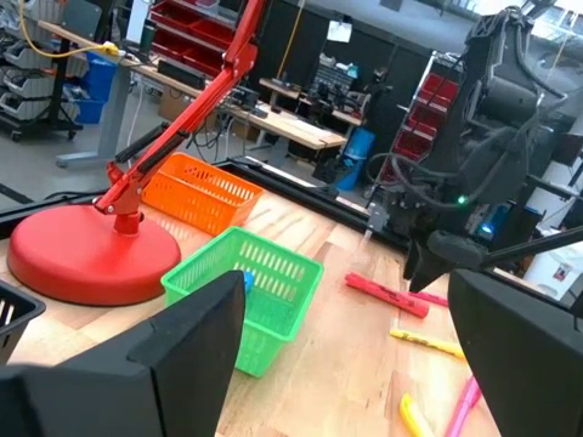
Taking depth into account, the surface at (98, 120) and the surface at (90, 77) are 0.38 meters apart.
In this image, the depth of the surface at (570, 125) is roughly 4.23 meters.
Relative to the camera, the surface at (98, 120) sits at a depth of 3.56 meters.
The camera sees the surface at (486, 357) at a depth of 0.09 meters.
